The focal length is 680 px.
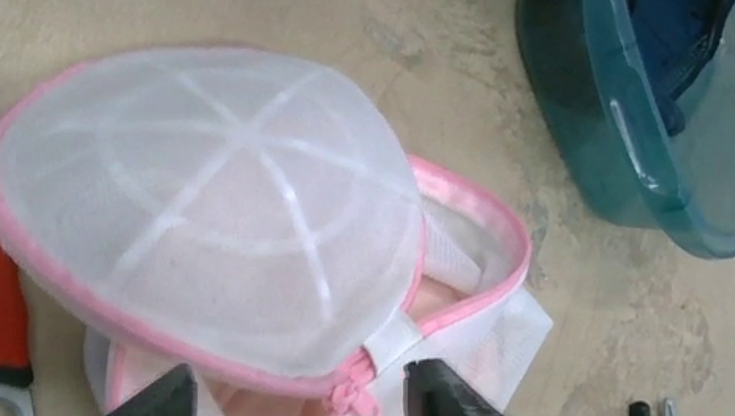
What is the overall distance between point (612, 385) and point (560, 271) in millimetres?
103

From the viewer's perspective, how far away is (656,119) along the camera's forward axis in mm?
387

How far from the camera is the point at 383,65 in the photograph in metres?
0.368

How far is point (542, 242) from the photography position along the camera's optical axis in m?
0.451

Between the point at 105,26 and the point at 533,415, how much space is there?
0.330m

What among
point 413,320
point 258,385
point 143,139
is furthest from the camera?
point 413,320

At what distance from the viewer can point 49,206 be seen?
7.43 inches

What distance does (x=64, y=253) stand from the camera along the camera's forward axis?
18.2 centimetres

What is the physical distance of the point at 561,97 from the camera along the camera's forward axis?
1.446 feet

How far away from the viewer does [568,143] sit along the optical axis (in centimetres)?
45.9

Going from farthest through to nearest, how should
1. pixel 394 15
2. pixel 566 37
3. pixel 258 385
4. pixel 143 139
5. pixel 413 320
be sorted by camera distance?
pixel 566 37 → pixel 394 15 → pixel 413 320 → pixel 143 139 → pixel 258 385

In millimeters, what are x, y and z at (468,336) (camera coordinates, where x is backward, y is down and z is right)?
(-244, 46, 36)

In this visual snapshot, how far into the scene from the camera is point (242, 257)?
20.4 cm

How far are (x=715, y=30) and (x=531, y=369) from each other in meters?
0.318

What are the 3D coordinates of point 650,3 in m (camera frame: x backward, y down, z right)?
(-0.524, -0.151, 0.211)

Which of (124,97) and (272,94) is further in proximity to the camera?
(272,94)

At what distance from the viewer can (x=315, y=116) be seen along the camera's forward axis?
0.814 feet

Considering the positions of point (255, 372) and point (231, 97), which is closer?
point (255, 372)

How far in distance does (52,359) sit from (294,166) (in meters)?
0.114

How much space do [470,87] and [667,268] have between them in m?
0.268

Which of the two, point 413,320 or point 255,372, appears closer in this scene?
point 255,372

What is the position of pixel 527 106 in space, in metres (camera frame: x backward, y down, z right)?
(-0.453, -0.065, 0.104)

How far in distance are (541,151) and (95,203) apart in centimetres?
33.1
